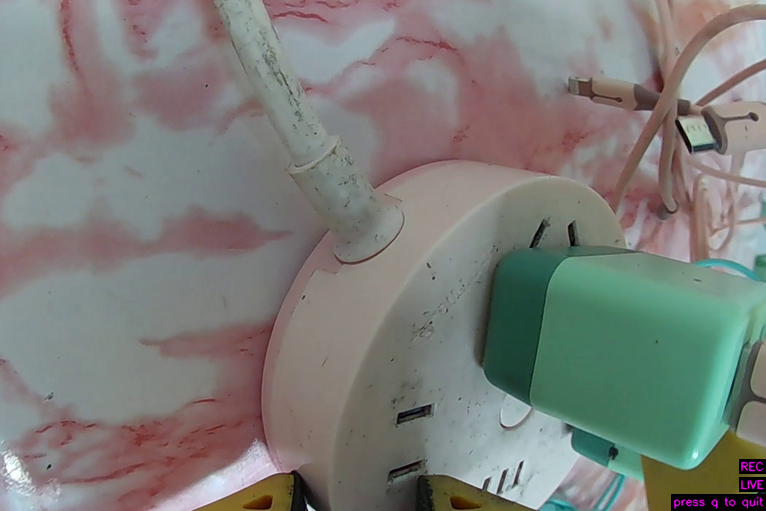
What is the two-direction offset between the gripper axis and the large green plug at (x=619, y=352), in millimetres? That's 45 mm right and 39 mm up.
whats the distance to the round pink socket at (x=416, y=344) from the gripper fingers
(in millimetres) Distance is 36 mm.
